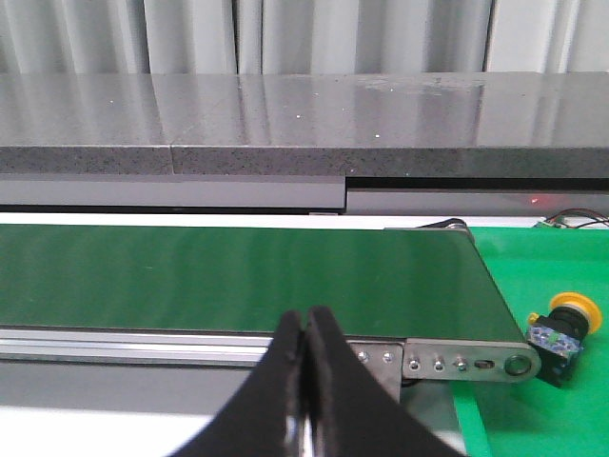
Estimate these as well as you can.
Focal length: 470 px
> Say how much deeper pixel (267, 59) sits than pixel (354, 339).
By about 786 millimeters.
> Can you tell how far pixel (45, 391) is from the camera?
It's roughly 350 millimeters from the lens.
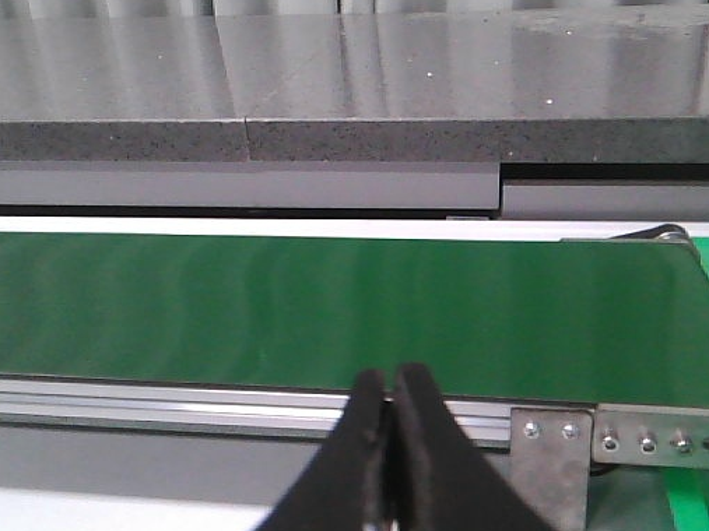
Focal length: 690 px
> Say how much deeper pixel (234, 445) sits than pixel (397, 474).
By about 291 millimeters.
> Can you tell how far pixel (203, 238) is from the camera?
It's roughly 448 millimeters from the lens.
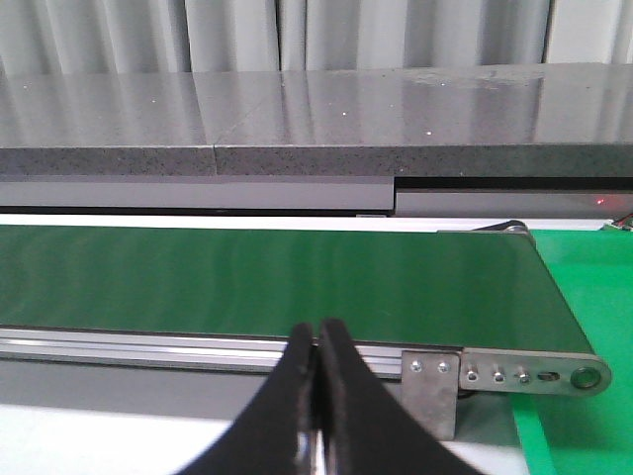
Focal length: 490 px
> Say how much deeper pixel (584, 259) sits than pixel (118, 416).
By about 143 millimeters.
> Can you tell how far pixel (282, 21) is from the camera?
It's roughly 1083 millimeters from the lens.
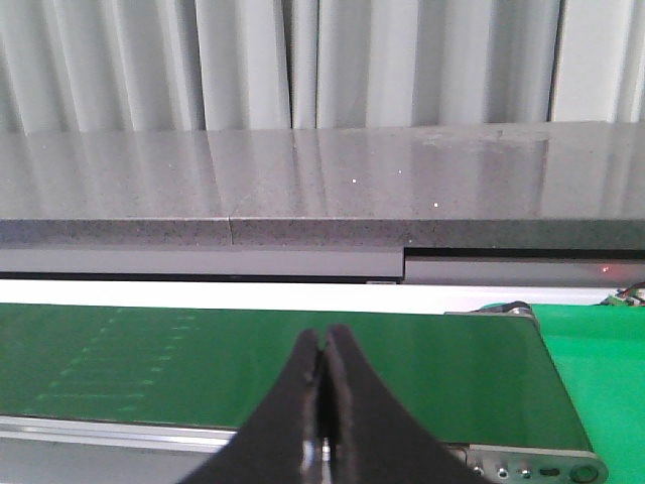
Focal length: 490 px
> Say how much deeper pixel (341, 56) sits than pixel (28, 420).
By about 730 millimeters.
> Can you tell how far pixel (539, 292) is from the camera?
It's roughly 610 millimeters from the lens.
